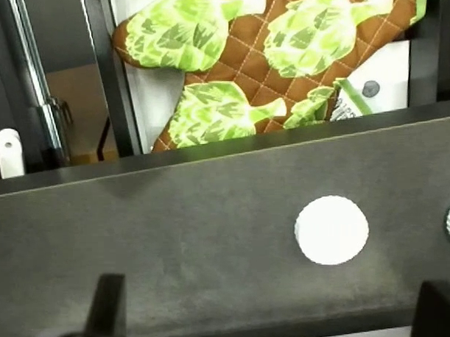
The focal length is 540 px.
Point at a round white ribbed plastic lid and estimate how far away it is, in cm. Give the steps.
Location: (333, 229)
Endpoints: (300, 246), (364, 214)
Size in the image = √((364 - 300)² + (246 - 214)²) = 72 px
True size ≈ 5.3 cm
Depth = focal length · true size / size in the image = 540 · 5.3 / 72 = 39.8 cm
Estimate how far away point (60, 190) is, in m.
0.40
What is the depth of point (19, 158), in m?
0.50
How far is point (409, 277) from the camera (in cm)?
44.1
